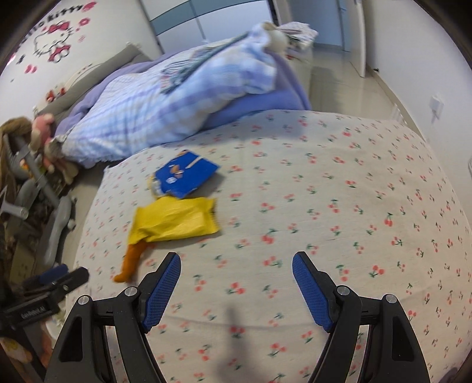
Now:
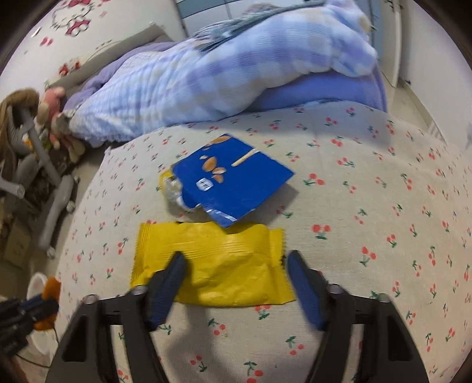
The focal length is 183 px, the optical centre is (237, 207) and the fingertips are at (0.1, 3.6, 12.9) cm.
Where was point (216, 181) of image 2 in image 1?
[177, 177]
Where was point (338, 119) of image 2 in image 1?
[261, 125]
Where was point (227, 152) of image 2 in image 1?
[184, 161]
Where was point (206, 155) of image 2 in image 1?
[173, 164]
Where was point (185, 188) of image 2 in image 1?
[162, 183]
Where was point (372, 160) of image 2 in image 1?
[282, 149]
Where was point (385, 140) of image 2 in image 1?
[297, 132]
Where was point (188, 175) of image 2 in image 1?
[163, 176]
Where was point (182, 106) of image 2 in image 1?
[158, 133]
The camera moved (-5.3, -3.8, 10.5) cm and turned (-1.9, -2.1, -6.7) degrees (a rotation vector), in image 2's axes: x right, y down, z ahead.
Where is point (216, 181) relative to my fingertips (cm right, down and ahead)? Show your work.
Same point in image 1: (177, 177)
Lens distortion: too large to triangulate
Depth ≈ 14.1 cm
Right of the camera = (x - centre x) · depth / focal length = (216 - 237) · 14.1 / 183 = -1.6 cm
Down from the camera = (y - centre y) · depth / focal length = (181 - 207) · 14.1 / 183 = -2.0 cm
From the fingertips = (right, down, depth) - fingertips = (-1.6, -2.0, 14.1) - (0.1, 3.6, 12.9) = (-1.7, -5.6, 1.2) cm
Between the fingers? no
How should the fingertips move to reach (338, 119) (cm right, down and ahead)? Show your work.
Same point in image 1: (261, 125)
Lens distortion: too large to triangulate
Depth ≈ 17.5 cm
Right of the camera ≈ 12.1 cm
Down from the camera ≈ -10.6 cm
From the fingertips = (right, down, depth) - fingertips = (12.1, -10.6, 17.5) - (0.1, 3.6, 12.9) = (12.0, -14.2, 4.6) cm
Between the fingers? no
